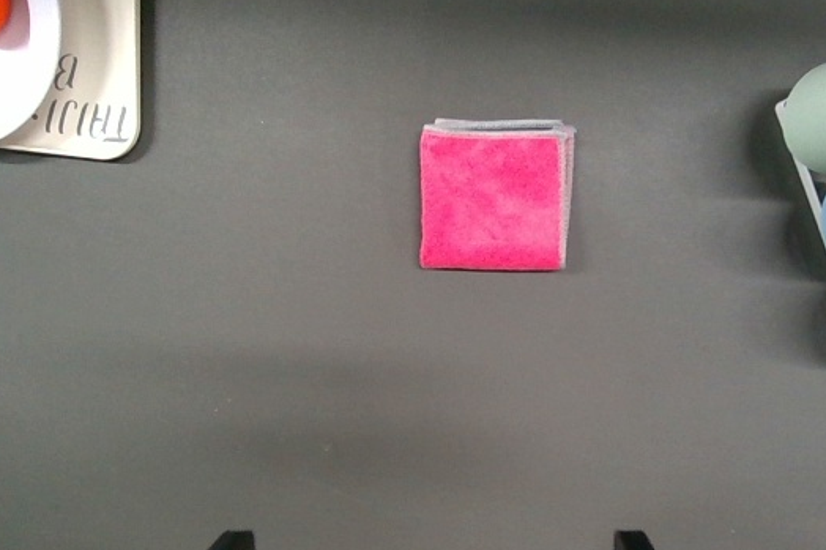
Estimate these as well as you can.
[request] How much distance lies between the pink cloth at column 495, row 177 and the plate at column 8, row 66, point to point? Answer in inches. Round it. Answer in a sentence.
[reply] As the crow flies, the pink cloth at column 495, row 177 to the plate at column 8, row 66 is 17 inches.
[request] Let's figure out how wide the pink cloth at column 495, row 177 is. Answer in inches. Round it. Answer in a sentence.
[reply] The width of the pink cloth at column 495, row 177 is 5 inches.
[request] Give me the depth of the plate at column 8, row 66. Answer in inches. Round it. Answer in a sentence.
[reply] The estimated depth of the plate at column 8, row 66 from the camera is 21 inches.
